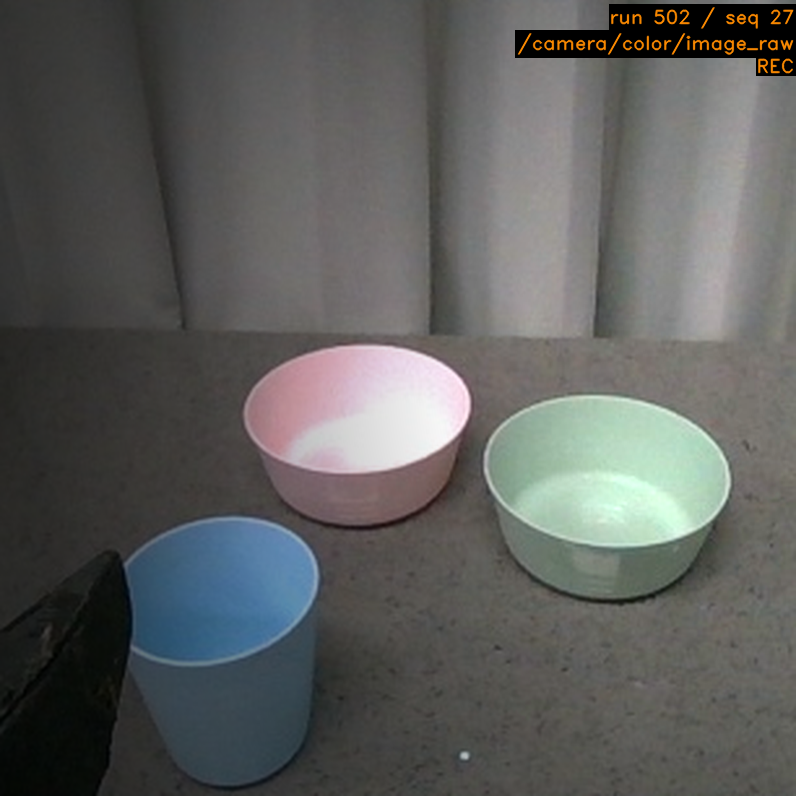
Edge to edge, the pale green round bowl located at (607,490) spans 11.4 centimetres.
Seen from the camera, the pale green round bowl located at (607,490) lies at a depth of 55.0 centimetres.
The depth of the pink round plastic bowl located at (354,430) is 60.1 centimetres.
